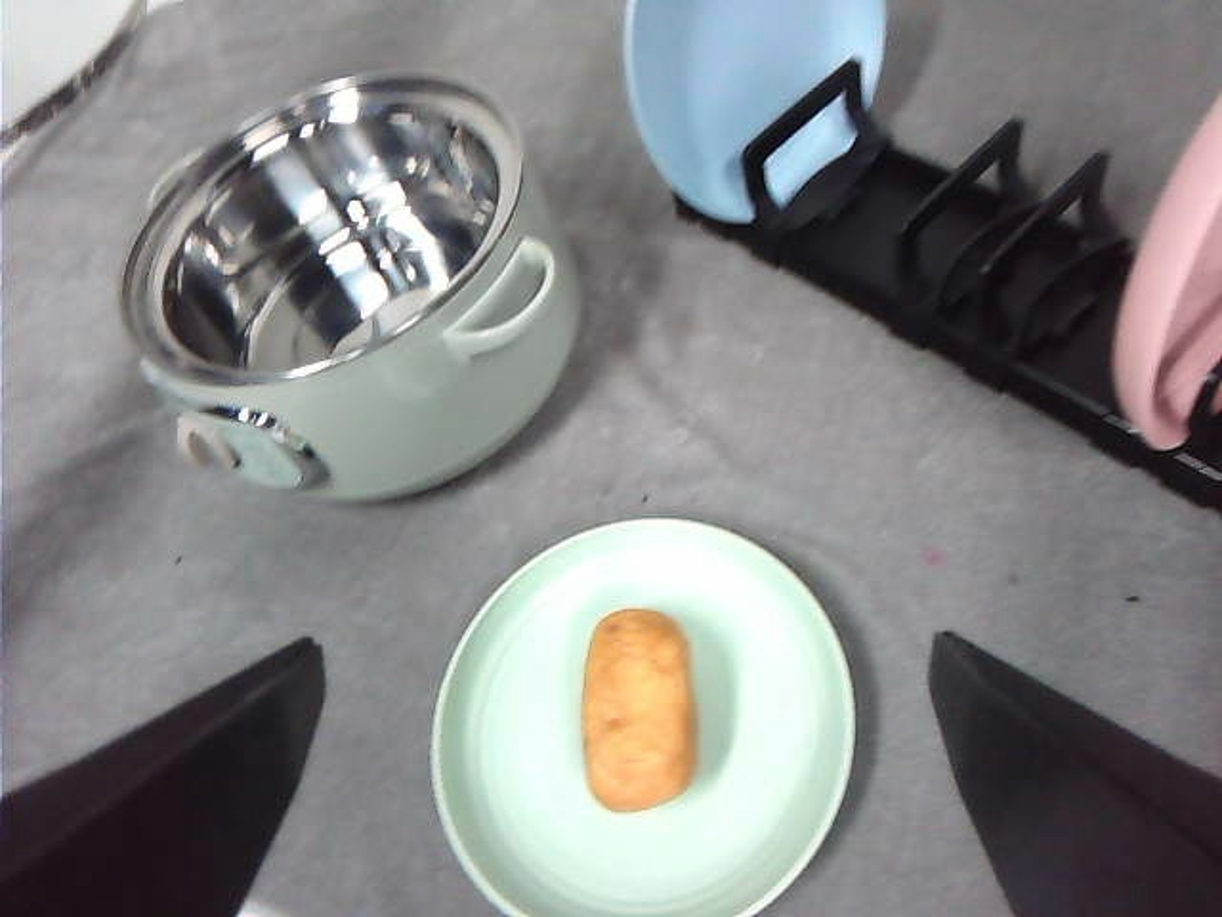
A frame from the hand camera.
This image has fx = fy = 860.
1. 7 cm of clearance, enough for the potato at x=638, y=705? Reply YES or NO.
YES.
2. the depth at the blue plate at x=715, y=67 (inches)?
21.2 in.
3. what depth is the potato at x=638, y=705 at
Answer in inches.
14.9 in.
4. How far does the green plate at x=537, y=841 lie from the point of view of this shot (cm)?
40.1 cm.
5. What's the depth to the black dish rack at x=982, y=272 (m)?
0.440 m.
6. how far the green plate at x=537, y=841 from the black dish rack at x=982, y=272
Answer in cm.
35.2 cm.
